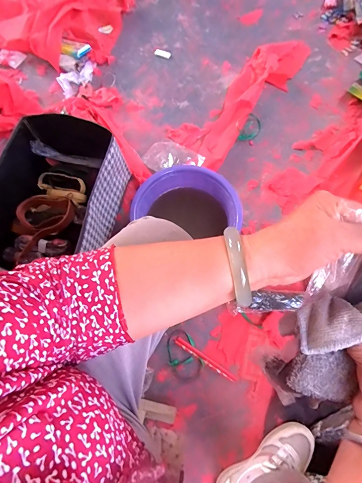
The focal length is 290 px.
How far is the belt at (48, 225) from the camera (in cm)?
81.7
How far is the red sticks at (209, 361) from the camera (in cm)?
75.6
